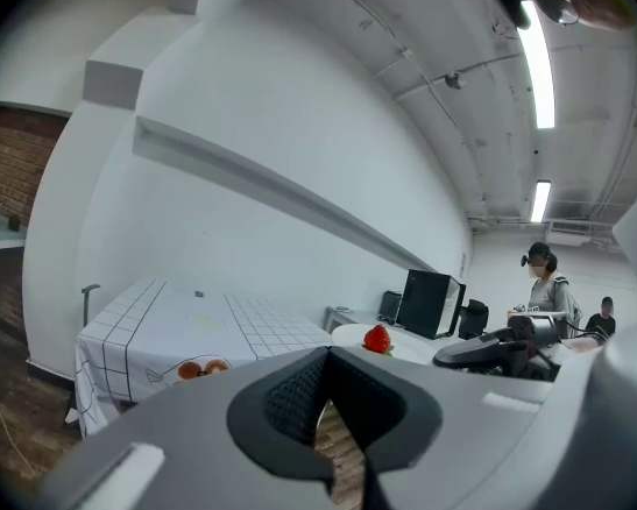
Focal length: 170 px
[request] I want to know how far pixel [483, 203] is from pixel [365, 191]. (in m) Reply in plain English.
[reply] Looks like 3.21 metres.
[request] Which object, pixel [459, 228] or pixel [479, 177], has more distance to the camera? Reply in plain English.
[reply] My answer is pixel [459, 228].
[request] Between pixel [395, 168] and pixel [459, 228], what's the distance? (in m) Reply in plain English.
[reply] 2.45 metres or so.
[request] Is pixel [365, 191] farther from the camera than pixel [395, 168], or is it the other way around? Reply in plain English.
[reply] It would be pixel [395, 168].
